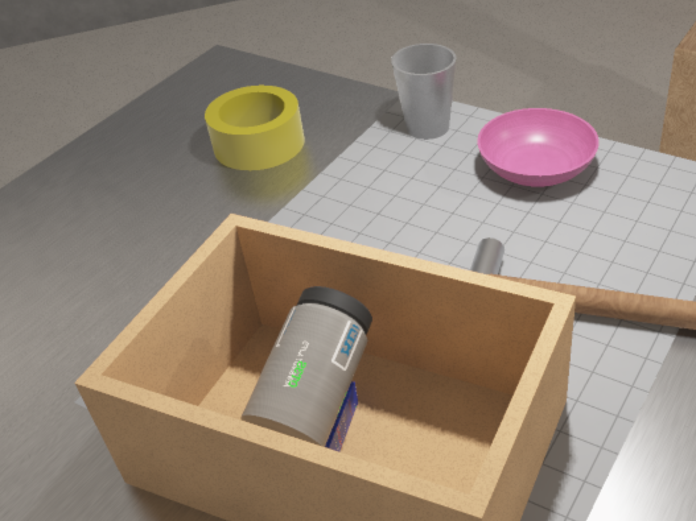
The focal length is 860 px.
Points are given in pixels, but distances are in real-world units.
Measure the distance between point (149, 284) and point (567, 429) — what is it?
433 millimetres

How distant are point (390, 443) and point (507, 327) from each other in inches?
5.26

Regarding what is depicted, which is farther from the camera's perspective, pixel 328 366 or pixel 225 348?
pixel 225 348

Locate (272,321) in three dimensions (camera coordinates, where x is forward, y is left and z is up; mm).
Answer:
(797, 68, -56)

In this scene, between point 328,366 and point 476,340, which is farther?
point 476,340

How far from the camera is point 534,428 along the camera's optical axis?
588 mm

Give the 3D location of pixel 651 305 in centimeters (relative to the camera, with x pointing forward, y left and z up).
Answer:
(73.8, -26.7, -3.9)

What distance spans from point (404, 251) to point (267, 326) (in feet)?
0.529

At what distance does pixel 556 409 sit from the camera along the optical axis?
66.2cm

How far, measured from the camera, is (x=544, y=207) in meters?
0.895

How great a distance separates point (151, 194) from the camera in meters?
0.990

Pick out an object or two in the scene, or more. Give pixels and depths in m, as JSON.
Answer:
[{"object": "jar", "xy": [311, 366], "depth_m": 0.624}, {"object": "hammer", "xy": [662, 306], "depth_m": 0.735}, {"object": "cup", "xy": [425, 90], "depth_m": 0.963}]

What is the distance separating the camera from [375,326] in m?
0.733

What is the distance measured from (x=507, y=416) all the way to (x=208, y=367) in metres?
0.294

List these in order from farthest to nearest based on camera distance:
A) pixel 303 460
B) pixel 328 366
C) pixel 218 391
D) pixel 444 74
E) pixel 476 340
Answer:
pixel 444 74 → pixel 218 391 → pixel 476 340 → pixel 328 366 → pixel 303 460

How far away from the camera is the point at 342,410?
26.88 inches

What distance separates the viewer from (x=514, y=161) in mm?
957

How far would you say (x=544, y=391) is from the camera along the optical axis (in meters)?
0.593
